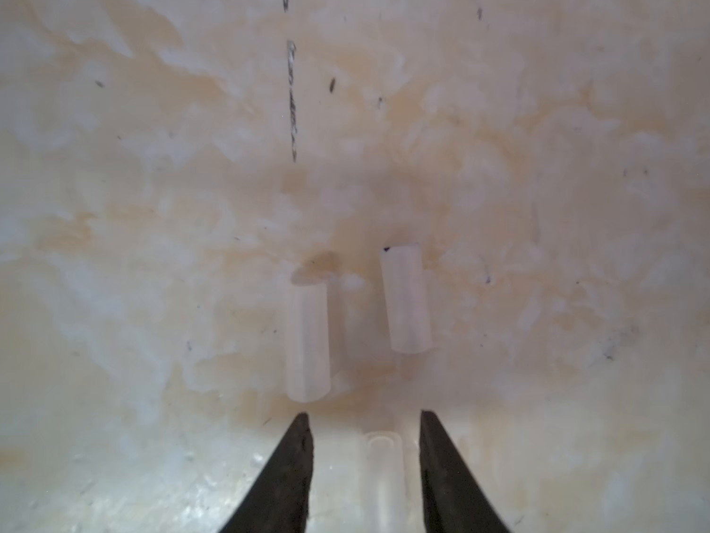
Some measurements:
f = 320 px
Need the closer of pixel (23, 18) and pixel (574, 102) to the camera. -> pixel (23, 18)
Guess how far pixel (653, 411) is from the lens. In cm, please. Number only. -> 13.9
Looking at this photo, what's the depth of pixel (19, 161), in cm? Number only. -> 11.0
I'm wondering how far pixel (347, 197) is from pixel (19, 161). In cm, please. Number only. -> 11.2
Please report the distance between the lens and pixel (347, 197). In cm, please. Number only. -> 12.3
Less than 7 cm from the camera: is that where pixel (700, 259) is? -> No.
